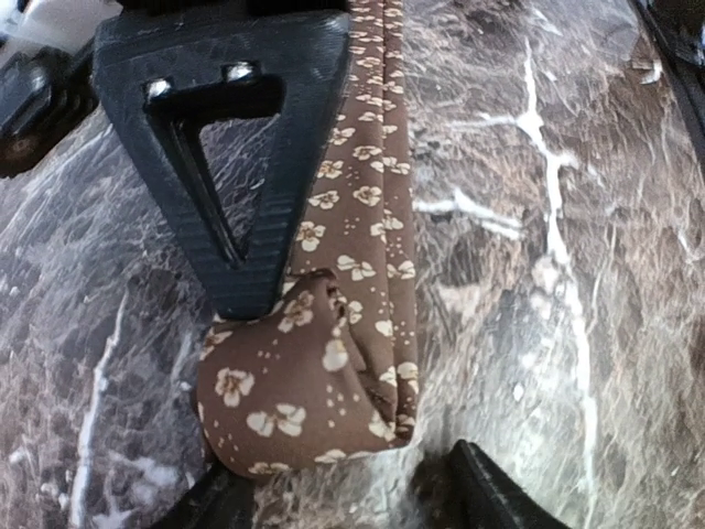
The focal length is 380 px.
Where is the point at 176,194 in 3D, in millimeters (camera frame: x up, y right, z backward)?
(18, -42, -87)

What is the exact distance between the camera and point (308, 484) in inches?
3.80

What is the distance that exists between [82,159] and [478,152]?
0.213m

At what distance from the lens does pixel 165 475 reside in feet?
0.324

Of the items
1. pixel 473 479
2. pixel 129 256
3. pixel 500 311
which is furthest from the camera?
pixel 129 256

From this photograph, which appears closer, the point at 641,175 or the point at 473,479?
the point at 473,479

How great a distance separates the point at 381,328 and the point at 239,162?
0.353 ft

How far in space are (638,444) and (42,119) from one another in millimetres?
222

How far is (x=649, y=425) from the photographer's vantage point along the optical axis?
0.300 ft

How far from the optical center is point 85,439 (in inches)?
4.10

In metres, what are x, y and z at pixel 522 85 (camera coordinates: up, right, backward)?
(0.100, 0.100, -0.177)

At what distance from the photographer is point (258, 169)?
0.515 ft

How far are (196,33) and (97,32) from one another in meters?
0.029

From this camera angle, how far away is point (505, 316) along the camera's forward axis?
11.7 cm

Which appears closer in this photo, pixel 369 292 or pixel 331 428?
pixel 331 428

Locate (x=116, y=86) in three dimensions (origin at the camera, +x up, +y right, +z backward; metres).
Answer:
(0.043, -0.055, -0.073)

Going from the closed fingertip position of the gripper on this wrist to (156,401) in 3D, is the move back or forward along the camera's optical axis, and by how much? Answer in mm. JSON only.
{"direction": "forward", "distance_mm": 18}

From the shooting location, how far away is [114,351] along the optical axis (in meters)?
0.120

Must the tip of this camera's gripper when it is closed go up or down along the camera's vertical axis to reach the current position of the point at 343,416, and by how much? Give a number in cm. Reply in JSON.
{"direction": "up", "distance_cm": 2.4}

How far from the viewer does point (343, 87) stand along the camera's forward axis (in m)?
0.079

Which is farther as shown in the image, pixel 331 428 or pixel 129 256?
pixel 129 256

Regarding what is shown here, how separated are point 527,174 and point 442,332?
3.21 inches

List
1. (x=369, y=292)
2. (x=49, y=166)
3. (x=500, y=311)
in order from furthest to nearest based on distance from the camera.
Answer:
(x=49, y=166), (x=500, y=311), (x=369, y=292)

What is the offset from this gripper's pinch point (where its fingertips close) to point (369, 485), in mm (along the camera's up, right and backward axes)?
(-9, 5, -3)

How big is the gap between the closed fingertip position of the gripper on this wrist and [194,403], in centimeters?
5.4

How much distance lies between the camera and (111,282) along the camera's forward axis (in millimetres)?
135

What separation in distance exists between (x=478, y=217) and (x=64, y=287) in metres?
0.177
